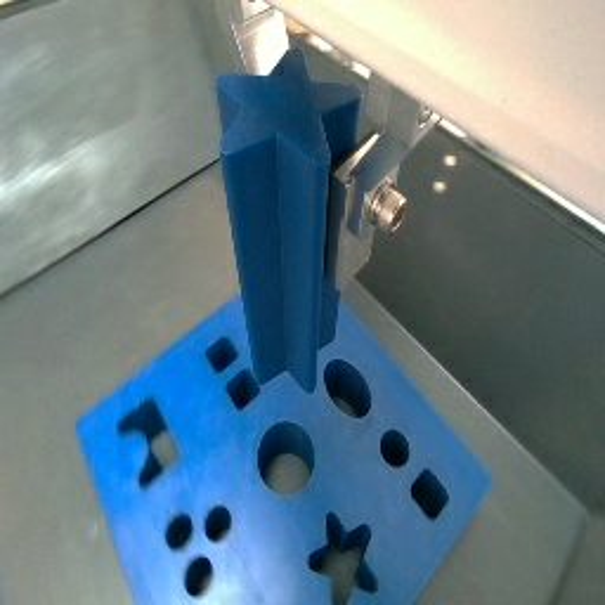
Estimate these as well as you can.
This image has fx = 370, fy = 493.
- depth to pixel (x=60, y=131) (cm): 43.5
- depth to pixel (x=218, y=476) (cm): 26.8
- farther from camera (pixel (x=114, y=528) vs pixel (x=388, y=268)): pixel (x=388, y=268)
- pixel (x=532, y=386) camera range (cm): 31.1
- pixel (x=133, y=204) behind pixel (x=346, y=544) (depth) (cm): 20.2
